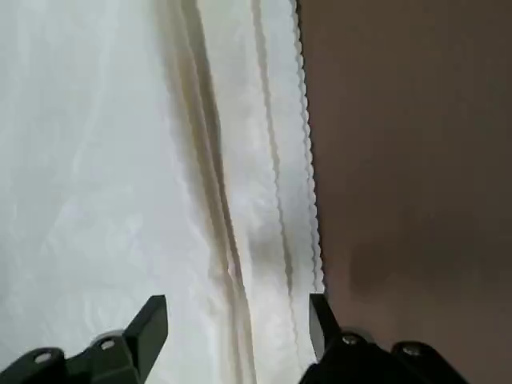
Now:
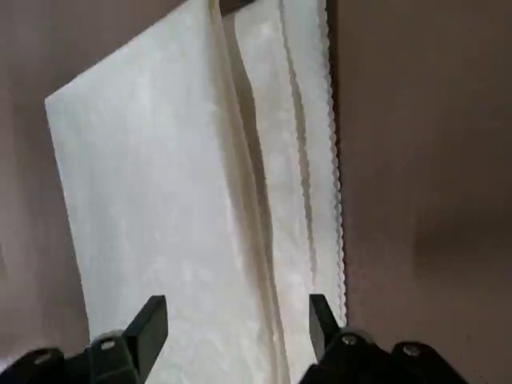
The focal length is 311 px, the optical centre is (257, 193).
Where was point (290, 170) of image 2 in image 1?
[244, 50]
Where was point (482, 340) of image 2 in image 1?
[470, 195]
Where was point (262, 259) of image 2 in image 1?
[211, 173]
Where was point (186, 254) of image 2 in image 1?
[104, 194]
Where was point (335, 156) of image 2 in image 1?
[298, 23]
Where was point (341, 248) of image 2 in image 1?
[309, 132]
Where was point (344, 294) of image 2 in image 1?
[316, 187]
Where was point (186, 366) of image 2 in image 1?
hidden
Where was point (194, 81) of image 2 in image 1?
out of view
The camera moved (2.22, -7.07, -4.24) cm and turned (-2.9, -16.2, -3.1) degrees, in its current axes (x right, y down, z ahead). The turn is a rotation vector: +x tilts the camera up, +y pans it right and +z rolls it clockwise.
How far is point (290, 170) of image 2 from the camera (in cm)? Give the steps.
Match in image 1: (244, 50)
Lens distortion: small
Corrected for the turn = (244, 50) rotated by (2.9, 16.2, 3.1) degrees = (343, 27)
Disparity in y = 27 − 170 = -143 px
Pixels from centre = 27 − 193 = -166 px
Depth = (focal length × move down − pixels from centre × move ahead) / disparity = (311 × (-7.07) − (-166) × (-4.24)) / (-143) = (-2198.77 − 703.84) / (-143) = -2902.61 / (-143) = 20.3 cm
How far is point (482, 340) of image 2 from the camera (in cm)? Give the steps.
Match in image 1: (470, 195)
Lens distortion: small
Corrected for the turn = (470, 195) rotated by (2.9, 16.2, 3.1) degrees = (636, 195)
Disparity in x = 636 − 482 = 154 px
Pixels from centre = 636 − 257 = 379 px
Depth = (focal length × move right − pixels from centre × move ahead) / disparity = (311 × 2.22 − 379 × (-4.24)) / 154 = (690.42 − (-1606.96)) / 154 = 2297.38 / 154 = 14.9 cm
